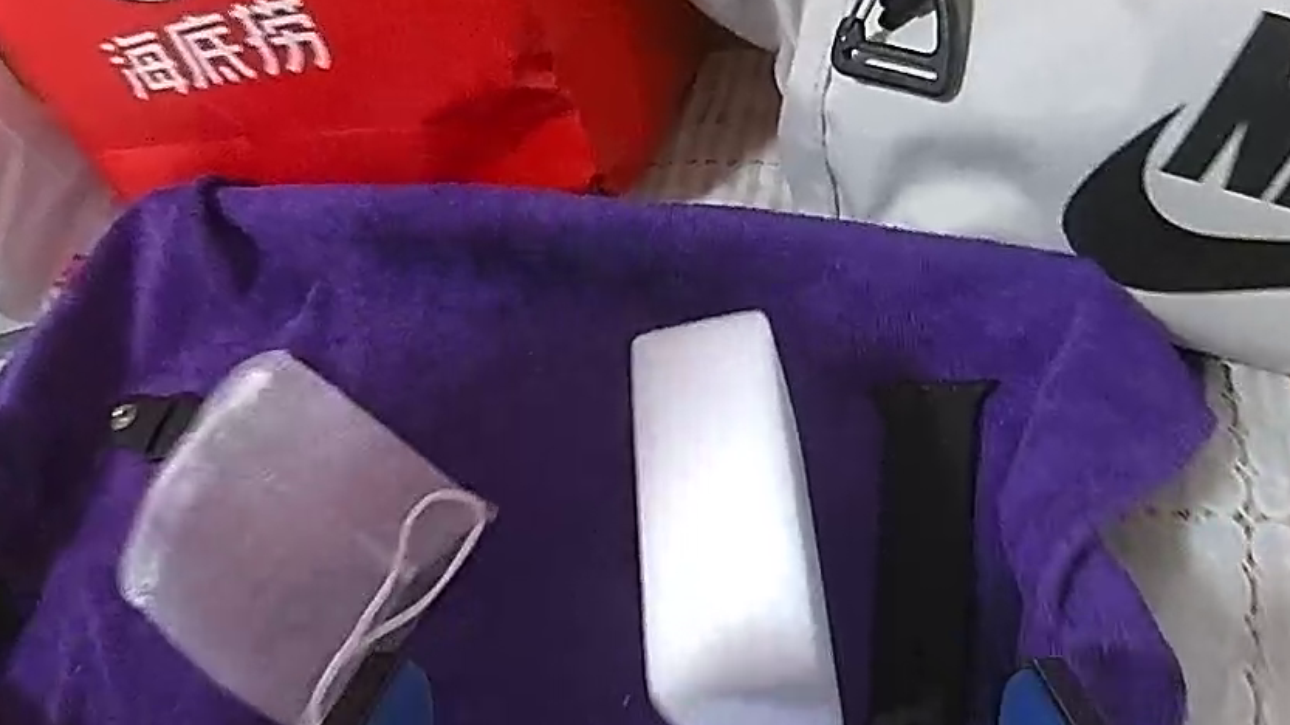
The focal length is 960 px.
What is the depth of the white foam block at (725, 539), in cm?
17.6
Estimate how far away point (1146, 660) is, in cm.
16.0
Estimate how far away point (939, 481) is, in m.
0.222
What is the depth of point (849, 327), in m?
0.238
